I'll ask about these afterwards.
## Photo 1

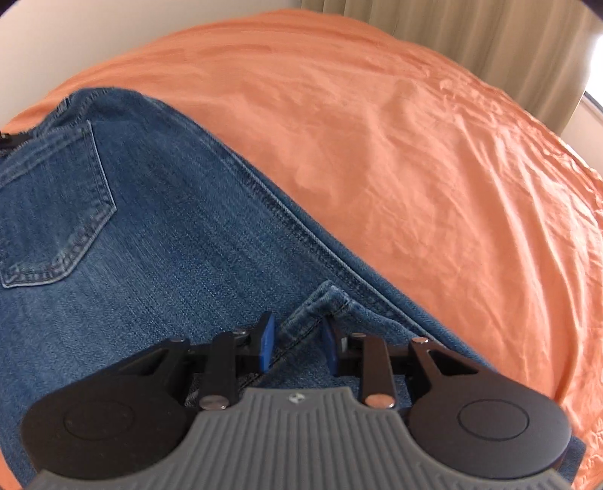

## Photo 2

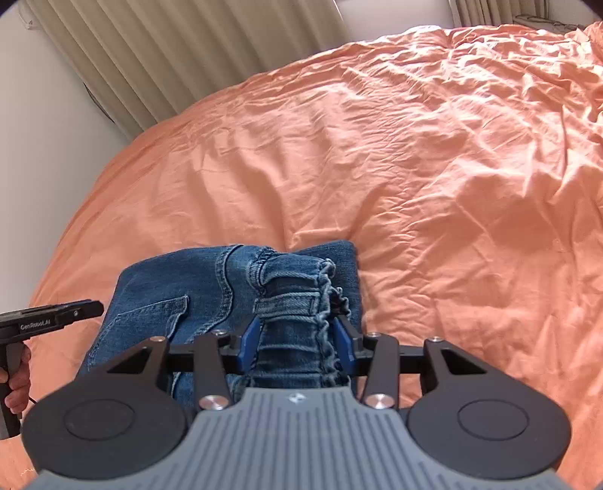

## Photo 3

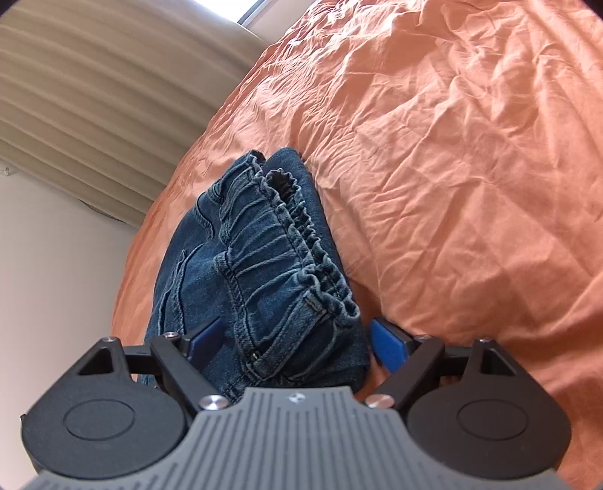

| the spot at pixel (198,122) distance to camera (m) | 1.281 |
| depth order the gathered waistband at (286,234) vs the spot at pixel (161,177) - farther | spot at pixel (161,177) |
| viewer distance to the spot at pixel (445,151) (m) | 0.133 |
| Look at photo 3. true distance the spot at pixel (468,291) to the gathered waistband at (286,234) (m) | 0.093 |
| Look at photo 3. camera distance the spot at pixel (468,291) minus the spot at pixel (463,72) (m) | -0.040 |
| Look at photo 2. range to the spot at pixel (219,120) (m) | 0.548 |
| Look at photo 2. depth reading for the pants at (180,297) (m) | 0.215 |
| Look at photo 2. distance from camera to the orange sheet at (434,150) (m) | 0.257 |
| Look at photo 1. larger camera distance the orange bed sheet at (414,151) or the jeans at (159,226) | orange bed sheet |
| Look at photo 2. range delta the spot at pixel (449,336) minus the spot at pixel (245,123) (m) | -0.317 |
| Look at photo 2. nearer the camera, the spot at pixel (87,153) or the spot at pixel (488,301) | spot at pixel (488,301) |
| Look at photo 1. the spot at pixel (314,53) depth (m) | 0.351 |
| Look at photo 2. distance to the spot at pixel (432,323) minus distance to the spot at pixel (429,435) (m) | 0.131 |
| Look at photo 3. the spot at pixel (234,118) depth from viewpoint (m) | 0.515 |
